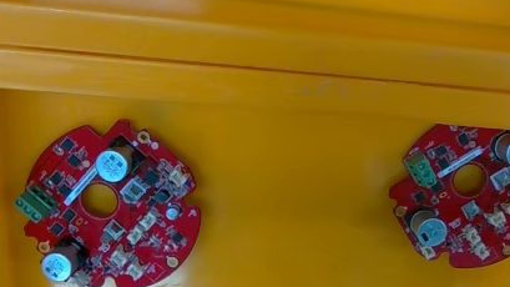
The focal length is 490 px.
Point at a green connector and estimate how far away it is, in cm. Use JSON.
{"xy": [36, 205], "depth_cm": 24.4}
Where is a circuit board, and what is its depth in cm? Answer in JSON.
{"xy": [508, 205], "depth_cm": 27.4}
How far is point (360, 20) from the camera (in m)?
0.239
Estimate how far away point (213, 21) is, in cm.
18.0
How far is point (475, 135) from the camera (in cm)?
26.9
